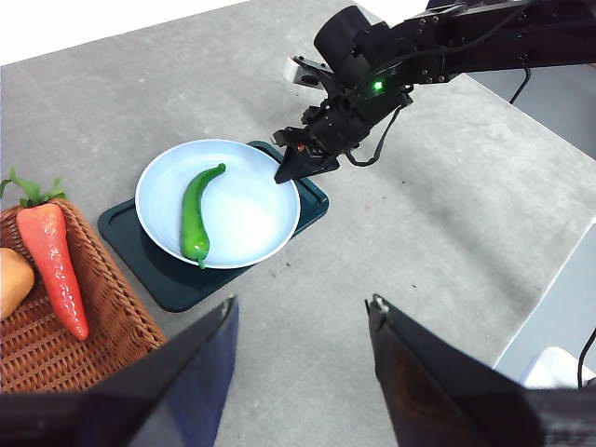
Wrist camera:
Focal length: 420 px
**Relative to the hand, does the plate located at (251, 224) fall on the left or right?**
Left, judging by the image.

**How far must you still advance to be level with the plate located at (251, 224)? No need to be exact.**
Roughly 0.40m ahead of the tips.

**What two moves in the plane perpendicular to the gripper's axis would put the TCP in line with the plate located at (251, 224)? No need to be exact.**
You'd move 0.07m to the left and 0.12m down.

